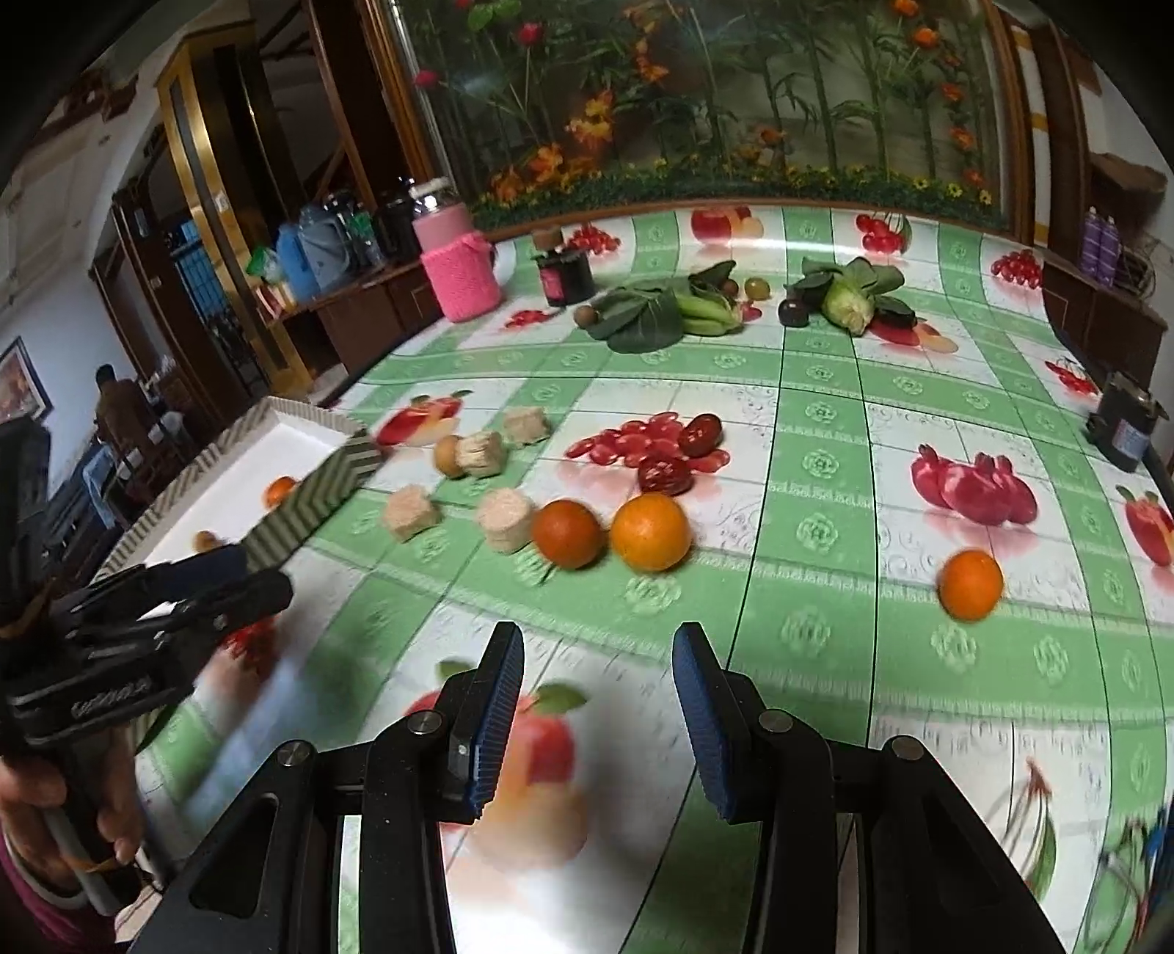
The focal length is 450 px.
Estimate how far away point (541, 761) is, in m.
0.15
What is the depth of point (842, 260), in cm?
40.4
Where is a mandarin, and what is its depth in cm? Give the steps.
Location: (650, 528)
Opposite edges: (623, 504), (679, 561)
Span in pixels = √((679 - 623)² + (561 - 504)²) = 80 px
Real span ≈ 3.3 cm
Depth = focal length × real span / span in pixels = 450 × 3.3 / 80 = 18.6 cm
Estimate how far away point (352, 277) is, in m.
1.31
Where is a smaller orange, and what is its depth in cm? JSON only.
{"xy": [968, 581], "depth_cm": 13.4}
